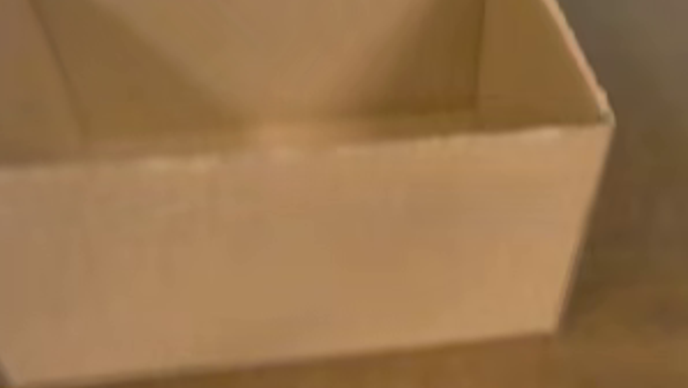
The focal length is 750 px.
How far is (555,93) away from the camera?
0.792ft

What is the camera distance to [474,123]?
1.151ft

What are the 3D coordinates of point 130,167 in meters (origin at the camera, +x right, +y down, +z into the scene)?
(-0.055, -0.007, 0.200)

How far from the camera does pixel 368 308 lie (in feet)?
0.822

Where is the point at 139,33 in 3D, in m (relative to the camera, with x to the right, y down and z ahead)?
(-0.085, -0.067, 0.325)

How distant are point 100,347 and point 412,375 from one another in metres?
0.106

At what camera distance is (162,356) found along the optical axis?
26.3cm

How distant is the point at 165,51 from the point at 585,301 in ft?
0.667

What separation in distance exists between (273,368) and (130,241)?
0.258 feet

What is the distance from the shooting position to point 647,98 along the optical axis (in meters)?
0.364

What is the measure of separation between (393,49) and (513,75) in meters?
0.065

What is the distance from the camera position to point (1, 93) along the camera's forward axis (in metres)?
0.277

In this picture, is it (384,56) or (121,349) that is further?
(384,56)

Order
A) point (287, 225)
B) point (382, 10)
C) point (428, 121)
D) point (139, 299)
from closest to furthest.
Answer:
point (287, 225) < point (139, 299) < point (382, 10) < point (428, 121)

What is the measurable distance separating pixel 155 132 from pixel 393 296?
0.547 feet

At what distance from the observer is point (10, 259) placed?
0.222 meters

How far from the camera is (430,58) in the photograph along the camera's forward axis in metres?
0.336

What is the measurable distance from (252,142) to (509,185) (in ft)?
0.553

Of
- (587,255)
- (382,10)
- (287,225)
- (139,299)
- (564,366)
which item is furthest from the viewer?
(382,10)

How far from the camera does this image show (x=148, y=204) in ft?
0.689

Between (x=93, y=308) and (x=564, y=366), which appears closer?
(x=93, y=308)

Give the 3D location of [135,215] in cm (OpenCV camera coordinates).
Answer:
(-5.7, 0.6, 21.3)

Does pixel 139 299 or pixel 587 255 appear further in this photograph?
pixel 587 255
